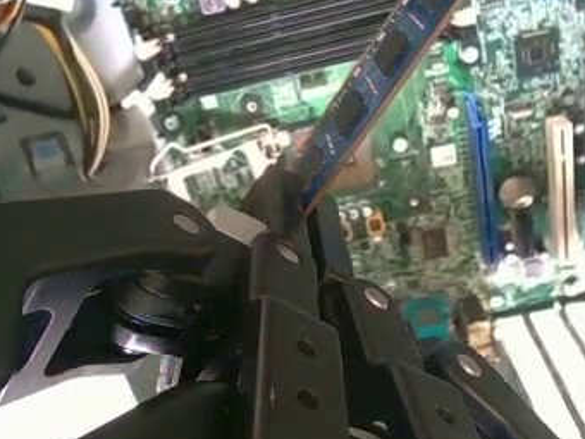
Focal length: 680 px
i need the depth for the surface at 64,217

approx. 9.5cm

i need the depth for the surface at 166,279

approx. 10.7cm

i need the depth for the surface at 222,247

approx. 11.9cm

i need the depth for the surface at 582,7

approx. 33.4cm

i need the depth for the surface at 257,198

approx. 14.7cm

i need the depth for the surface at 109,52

approx. 35.1cm

